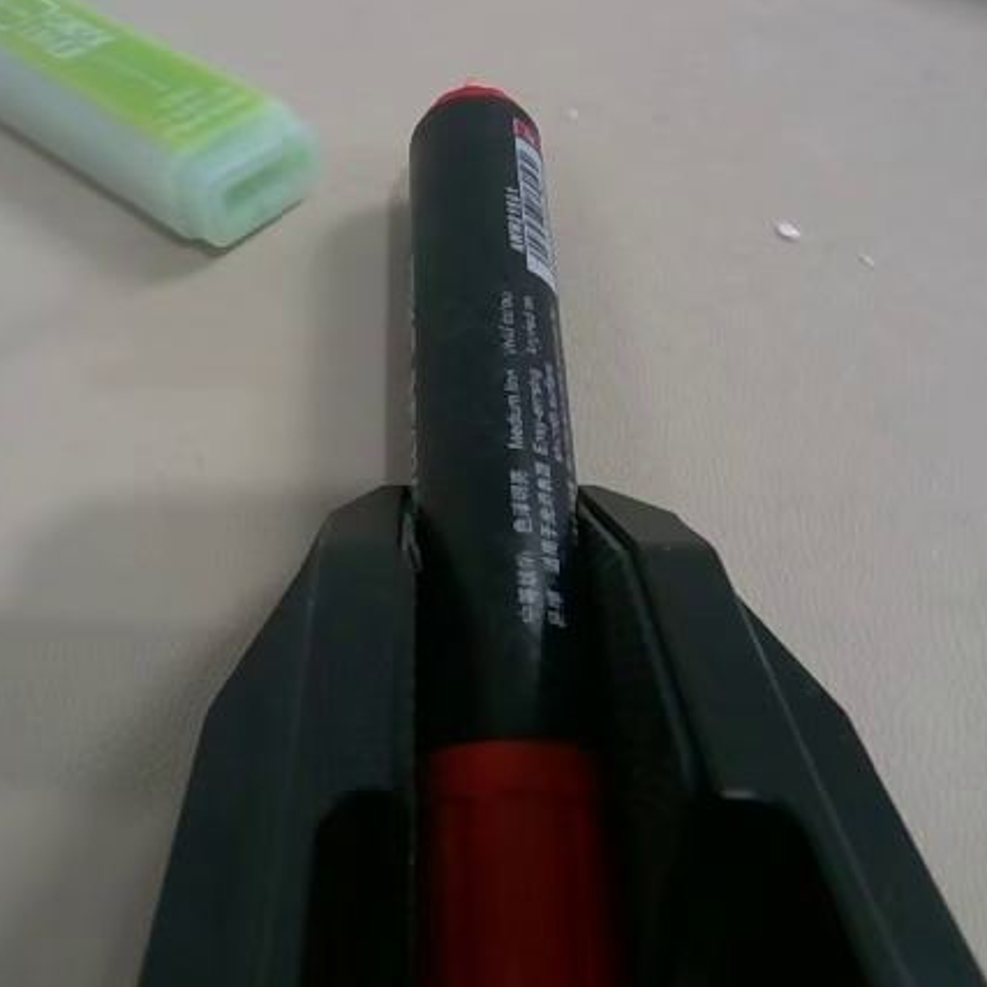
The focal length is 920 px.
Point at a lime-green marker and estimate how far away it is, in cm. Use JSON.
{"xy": [195, 146], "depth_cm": 12.8}
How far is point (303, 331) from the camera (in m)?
0.130
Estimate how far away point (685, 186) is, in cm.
14.8
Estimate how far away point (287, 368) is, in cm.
12.6
